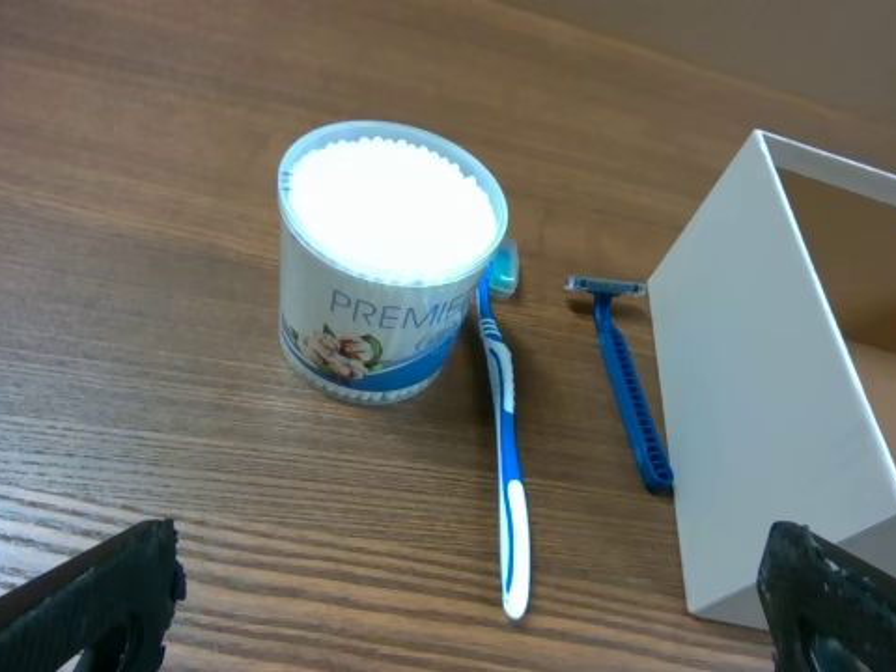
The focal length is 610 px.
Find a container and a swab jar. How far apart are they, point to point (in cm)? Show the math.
Container: pixel (370, 325), depth ≈ 20.8 cm
Swab jar: pixel (394, 213), depth ≈ 20.8 cm
Offset in the image plane ≈ 3.9 cm
Depth offset = 20.8 - 20.8 = 0.0 cm
Straight-line distance = sqrt(offset in the image plane^2 + depth offset^2) = sqrt(3.9^2 + 0.0^2) = 3.9 cm
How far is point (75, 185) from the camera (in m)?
0.282
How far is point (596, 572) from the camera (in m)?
0.233
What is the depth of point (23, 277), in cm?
24.5
